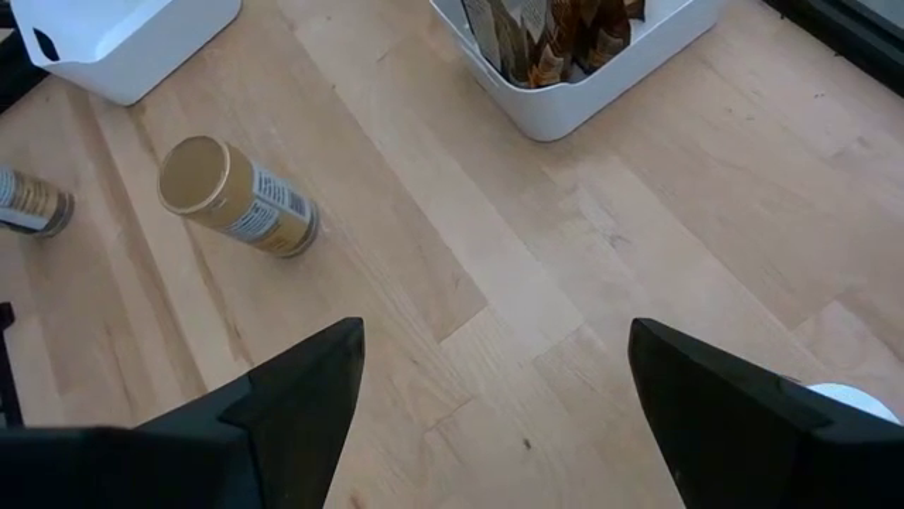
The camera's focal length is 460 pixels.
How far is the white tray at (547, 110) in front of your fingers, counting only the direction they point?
8.9 in

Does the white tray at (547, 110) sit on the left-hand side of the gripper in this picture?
no

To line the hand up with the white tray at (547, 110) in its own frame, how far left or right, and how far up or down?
right: 2.0 in; up: 1.6 in

